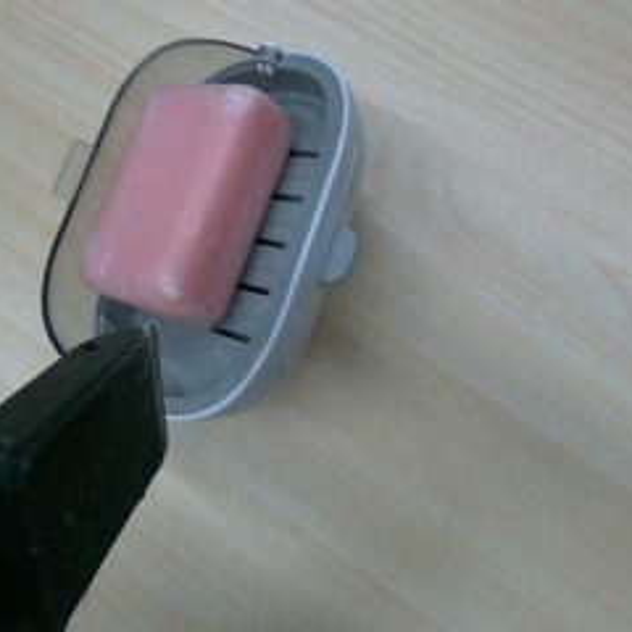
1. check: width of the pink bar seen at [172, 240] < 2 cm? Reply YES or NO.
NO
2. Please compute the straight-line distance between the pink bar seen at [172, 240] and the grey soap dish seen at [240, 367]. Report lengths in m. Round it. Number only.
0.04
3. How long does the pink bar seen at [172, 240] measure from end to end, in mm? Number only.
75
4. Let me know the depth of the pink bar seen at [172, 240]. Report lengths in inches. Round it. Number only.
7
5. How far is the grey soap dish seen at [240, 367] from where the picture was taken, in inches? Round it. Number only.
7
